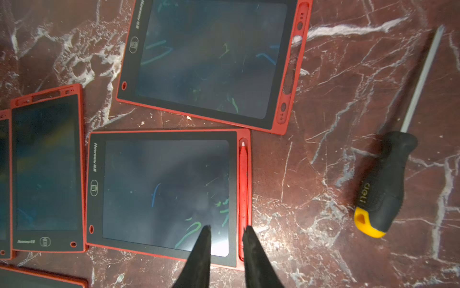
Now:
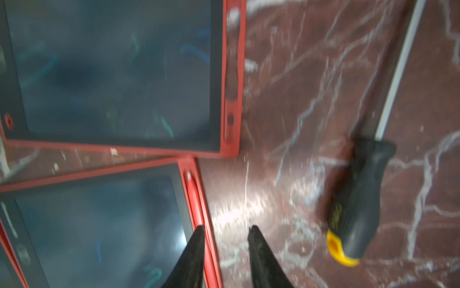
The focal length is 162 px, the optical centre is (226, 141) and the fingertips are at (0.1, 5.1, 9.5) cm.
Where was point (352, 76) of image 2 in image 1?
[381, 89]
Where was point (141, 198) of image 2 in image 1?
[201, 156]
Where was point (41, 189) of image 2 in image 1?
[127, 138]
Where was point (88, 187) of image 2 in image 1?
[162, 141]
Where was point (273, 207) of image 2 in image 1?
[307, 183]
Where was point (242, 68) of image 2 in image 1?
[298, 72]
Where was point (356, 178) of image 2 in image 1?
[383, 162]
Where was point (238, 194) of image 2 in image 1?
[279, 167]
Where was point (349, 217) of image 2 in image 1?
[376, 192]
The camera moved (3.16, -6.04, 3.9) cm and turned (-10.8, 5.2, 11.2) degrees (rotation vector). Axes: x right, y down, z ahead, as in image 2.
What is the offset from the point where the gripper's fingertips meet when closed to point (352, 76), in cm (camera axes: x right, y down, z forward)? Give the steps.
Same point in image 1: (381, 89)
Lens distortion: small
Without the rotation = (381, 89) rotated by (10.8, -5.2, -11.2) degrees = (352, 29)
Parallax in y = 29 - 76 = -47 px
Pixels from centre = 29 - 141 = -112 px
Depth = (focal length * move down - pixels from centre * move ahead) / parallax = (162 * (-6.04) - (-112) * 3.9) / (-47) = (-978.48 - (-436.8)) / (-47) = -541.68 / (-47) = 11.5 cm
Right of the camera ≈ 9.0 cm
Down from the camera ≈ -4.3 cm
From the fingertips = (right, down, depth) - fingertips = (9.0, -4.3, 11.5) - (0.1, 5.1, 9.5) = (8.9, -9.4, 2.0) cm
Is that point where the fingertips would close? no
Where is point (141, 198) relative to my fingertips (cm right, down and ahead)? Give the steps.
Same point in image 1: (201, 156)
Lens distortion: small
Without the rotation = (201, 156) rotated by (10.8, -5.2, -11.2) degrees = (186, 132)
Parallax in y = 132 - 198 = -66 px
Pixels from centre = 132 - 141 = -9 px
Depth = (focal length * move down - pixels from centre * move ahead) / parallax = (162 * (-6.04) - (-9) * 3.9) / (-66) = (-978.48 - (-35.1)) / (-66) = -943.38 / (-66) = 14.3 cm
Right of the camera ≈ -7.4 cm
Down from the camera ≈ 4.7 cm
From the fingertips = (right, down, depth) - fingertips = (-7.4, 4.7, 14.3) - (0.1, 5.1, 9.5) = (-7.5, -0.4, 4.8) cm
Is that point where the fingertips would close? no
